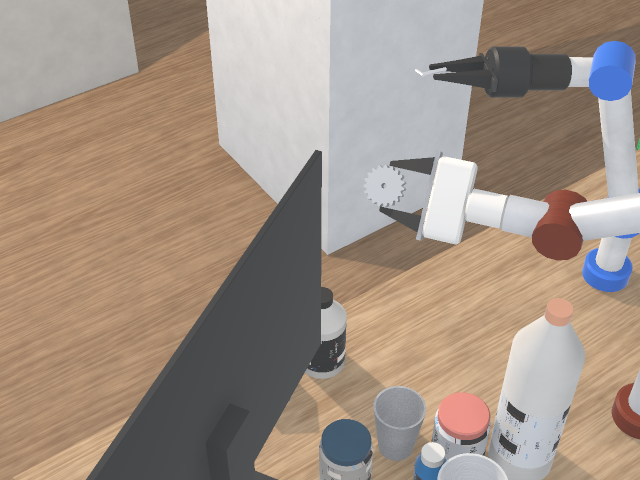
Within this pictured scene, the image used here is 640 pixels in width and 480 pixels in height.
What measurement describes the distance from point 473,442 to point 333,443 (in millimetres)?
184

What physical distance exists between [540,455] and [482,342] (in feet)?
0.846

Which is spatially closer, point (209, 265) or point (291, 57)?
point (291, 57)

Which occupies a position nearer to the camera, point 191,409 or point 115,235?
point 191,409

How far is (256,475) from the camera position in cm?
129.5

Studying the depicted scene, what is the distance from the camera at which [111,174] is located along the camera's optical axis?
2831mm

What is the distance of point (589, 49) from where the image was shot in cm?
330.8

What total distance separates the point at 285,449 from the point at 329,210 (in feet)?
3.950

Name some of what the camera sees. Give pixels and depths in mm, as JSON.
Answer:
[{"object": "gear", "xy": [378, 189], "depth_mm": 1253}, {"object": "jar", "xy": [345, 451], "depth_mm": 1209}]

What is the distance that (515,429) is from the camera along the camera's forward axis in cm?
122.4

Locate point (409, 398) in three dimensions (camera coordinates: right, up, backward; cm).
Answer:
(12.2, -21.6, -130.6)

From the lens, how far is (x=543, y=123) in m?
3.012

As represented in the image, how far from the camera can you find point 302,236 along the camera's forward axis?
3.696ft

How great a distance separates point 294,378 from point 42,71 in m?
2.027

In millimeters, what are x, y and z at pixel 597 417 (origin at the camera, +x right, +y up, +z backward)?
(398, -254, -1376)

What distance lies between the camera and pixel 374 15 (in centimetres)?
215.2

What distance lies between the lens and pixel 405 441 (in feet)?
4.202

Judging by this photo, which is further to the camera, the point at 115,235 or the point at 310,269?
the point at 115,235
